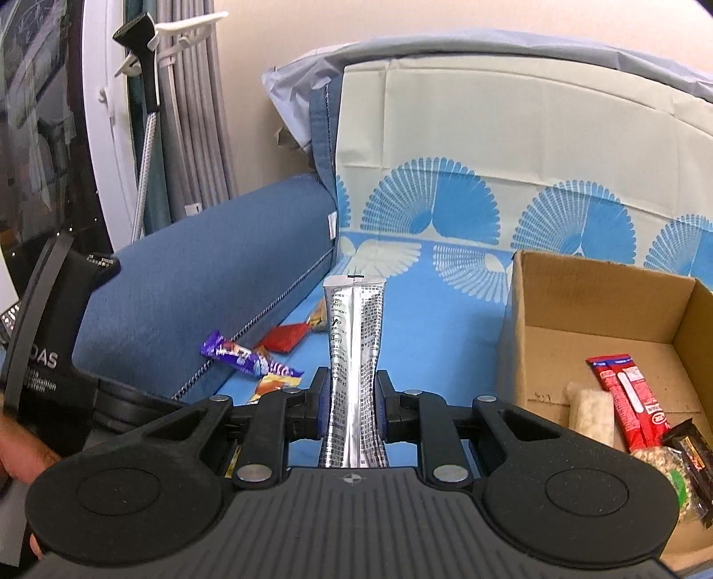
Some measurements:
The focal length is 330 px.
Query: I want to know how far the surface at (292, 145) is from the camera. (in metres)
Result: Roughly 0.713 m.
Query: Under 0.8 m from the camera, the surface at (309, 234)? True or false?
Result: True.
